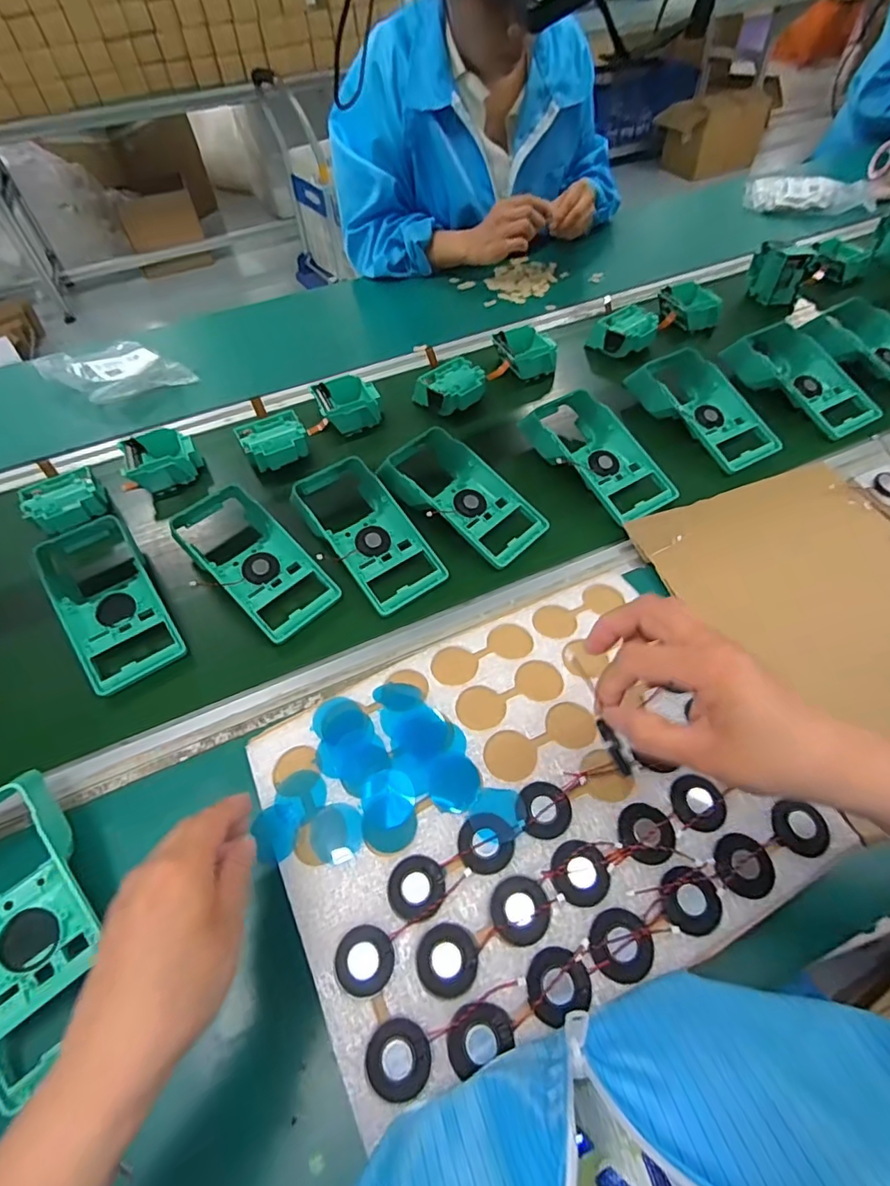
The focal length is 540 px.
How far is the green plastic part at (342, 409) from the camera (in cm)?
68.4
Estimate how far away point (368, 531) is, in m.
0.521
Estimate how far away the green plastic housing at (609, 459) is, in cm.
59.7
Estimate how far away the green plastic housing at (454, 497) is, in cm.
56.4
